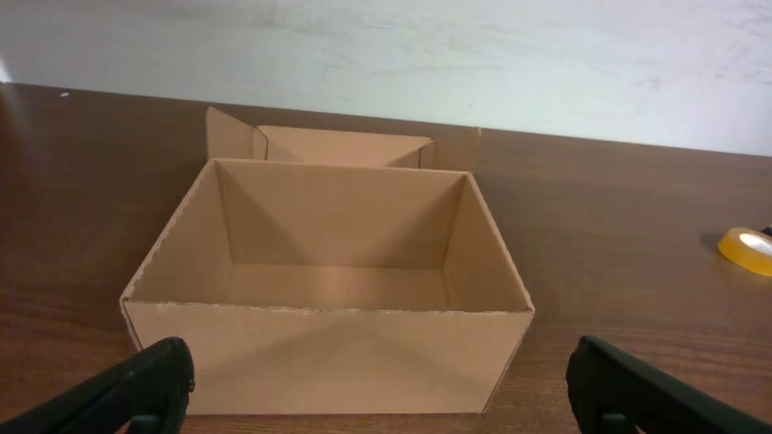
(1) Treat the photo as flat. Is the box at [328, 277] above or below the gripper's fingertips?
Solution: above
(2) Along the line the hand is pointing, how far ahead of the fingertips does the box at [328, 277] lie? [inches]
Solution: 8.0
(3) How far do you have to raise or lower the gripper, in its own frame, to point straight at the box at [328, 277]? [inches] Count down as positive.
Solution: 4.7
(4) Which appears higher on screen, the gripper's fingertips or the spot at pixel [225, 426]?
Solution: the gripper's fingertips
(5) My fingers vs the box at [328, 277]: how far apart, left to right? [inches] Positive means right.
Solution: -1.9
